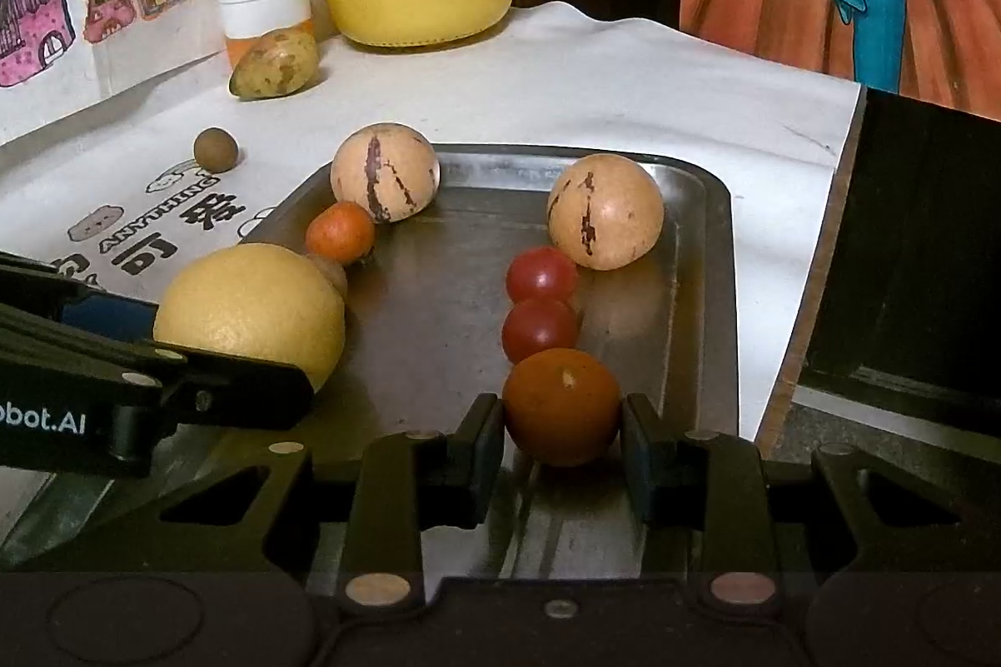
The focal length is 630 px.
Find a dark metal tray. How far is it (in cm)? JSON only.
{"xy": [427, 304], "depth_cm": 23.1}
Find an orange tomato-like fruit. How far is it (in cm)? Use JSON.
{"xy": [561, 401], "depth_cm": 13.4}
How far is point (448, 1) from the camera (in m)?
0.474
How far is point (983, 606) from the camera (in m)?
0.045
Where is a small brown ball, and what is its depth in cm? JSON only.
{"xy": [214, 146], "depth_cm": 32.4}
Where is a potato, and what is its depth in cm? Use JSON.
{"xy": [279, 63], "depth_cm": 41.2}
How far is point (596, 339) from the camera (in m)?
0.210
